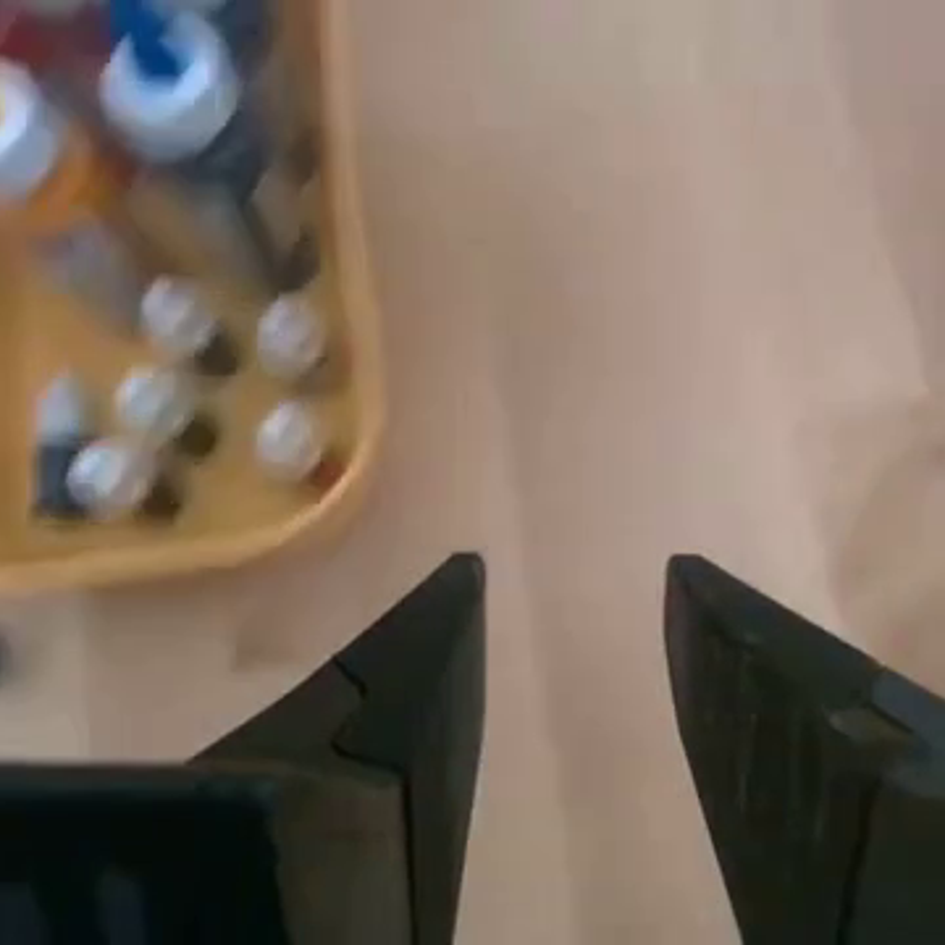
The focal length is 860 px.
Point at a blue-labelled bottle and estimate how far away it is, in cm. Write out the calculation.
Location: (169, 87)
Opposite edges: (153, 172), (258, 117)
Apparent size = sqrt((258 - 153)^2 + (172 - 117)^2) = 119 px
Physical size ≈ 3.0 cm
Distance = focal length * physical size / apparent size = 860 * 3.0 / 119 = 21.7 cm
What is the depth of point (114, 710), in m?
0.26
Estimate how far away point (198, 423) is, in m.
0.27
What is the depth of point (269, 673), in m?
0.26
